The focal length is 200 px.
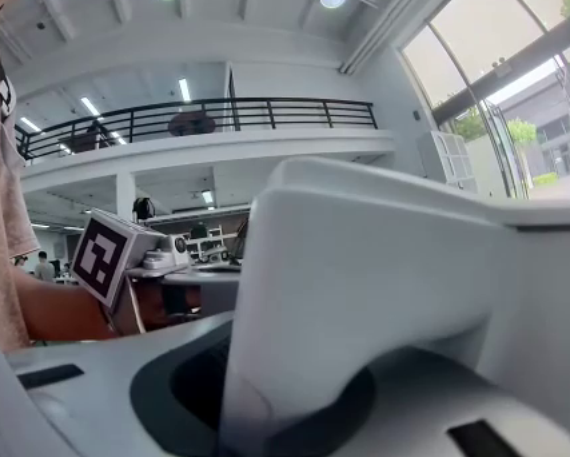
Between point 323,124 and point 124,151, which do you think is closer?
point 124,151

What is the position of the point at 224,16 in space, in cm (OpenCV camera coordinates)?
(-113.0, -436.2, 270.9)

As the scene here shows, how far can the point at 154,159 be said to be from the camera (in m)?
2.36

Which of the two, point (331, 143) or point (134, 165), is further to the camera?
point (331, 143)

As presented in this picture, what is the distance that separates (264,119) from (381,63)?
2714 millimetres

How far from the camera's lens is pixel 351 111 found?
3.54m

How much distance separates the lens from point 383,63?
3050 millimetres

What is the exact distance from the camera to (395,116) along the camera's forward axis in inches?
129.18

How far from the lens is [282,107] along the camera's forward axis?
3.14m

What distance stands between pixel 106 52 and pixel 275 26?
11.888 ft

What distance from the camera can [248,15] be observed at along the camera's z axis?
2.63 metres

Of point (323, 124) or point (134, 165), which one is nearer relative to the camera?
point (134, 165)

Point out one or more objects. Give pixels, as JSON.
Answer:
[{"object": "kettle", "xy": [447, 291]}]

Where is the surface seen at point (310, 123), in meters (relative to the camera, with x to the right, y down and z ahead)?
(0.489, -1.863, 3.314)

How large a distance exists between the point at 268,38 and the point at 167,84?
8.801 feet

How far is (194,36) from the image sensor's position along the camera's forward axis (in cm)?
263.7

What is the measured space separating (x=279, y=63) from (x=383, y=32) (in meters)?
2.13

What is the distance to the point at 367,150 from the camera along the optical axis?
338.6cm
